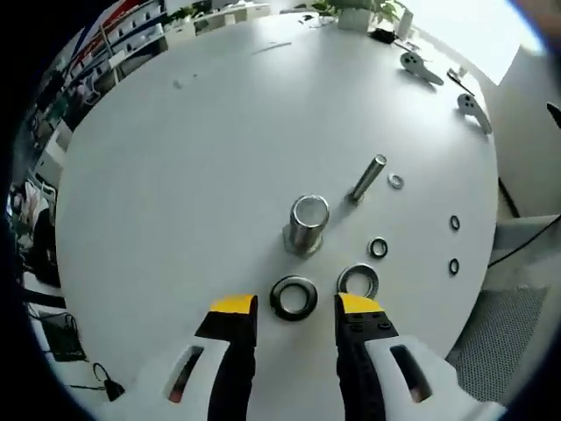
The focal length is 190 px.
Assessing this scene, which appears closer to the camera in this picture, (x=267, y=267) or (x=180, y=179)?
(x=267, y=267)

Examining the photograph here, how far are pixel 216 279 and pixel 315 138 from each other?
0.571 feet

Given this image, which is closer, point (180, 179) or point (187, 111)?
point (180, 179)

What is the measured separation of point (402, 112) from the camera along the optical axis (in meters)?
0.227

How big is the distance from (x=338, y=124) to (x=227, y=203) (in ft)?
0.519

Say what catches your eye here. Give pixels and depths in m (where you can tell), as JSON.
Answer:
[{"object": "white round table", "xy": [175, 175], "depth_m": 0.175}, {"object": "dark flat steel ring washer", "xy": [294, 297]}, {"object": "slim threaded metal stud", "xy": [367, 178], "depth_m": 0.129}]

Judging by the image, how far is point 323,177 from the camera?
176 mm

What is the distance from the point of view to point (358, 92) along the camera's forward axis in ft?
0.778

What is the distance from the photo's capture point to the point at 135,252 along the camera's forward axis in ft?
0.469

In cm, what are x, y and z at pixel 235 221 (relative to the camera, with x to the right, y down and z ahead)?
(-5.1, 0.5, 15.8)

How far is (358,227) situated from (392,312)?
86mm

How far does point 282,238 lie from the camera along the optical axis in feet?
0.506

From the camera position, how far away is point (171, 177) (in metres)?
0.174

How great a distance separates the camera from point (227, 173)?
176 millimetres

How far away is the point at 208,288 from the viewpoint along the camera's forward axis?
137mm

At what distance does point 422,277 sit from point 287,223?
14.3 cm

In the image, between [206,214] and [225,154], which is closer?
[206,214]

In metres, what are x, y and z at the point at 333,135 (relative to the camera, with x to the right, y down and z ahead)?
(0.046, -0.092, 0.197)
